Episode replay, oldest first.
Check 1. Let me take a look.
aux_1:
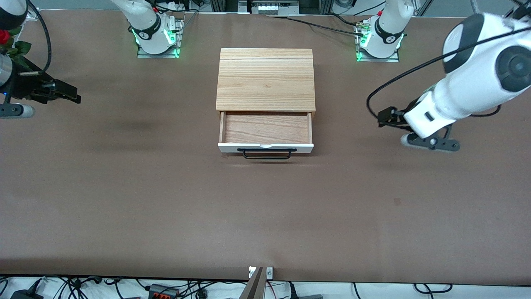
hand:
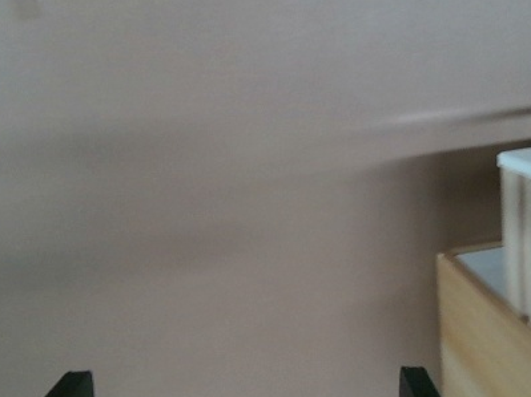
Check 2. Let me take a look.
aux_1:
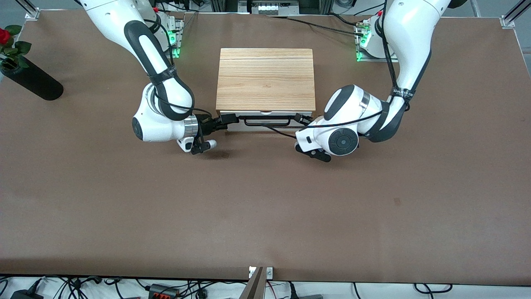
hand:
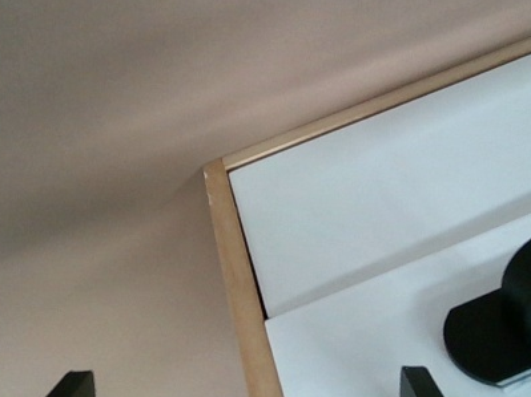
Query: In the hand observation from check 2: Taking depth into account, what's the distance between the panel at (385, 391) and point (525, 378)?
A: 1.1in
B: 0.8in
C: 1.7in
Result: C: 1.7in
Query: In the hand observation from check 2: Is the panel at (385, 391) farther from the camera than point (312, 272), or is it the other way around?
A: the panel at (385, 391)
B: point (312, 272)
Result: B: point (312, 272)
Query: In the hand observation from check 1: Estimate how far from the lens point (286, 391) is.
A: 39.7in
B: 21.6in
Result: B: 21.6in
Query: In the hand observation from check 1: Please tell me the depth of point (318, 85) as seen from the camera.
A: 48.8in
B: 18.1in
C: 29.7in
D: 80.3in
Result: B: 18.1in
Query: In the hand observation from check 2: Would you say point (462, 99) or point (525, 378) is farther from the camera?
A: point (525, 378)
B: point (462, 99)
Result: B: point (462, 99)
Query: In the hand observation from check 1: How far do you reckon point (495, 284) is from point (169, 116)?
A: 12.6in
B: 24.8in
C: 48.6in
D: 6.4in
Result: A: 12.6in
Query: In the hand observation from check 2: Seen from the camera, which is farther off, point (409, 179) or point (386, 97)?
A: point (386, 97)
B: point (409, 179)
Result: A: point (386, 97)
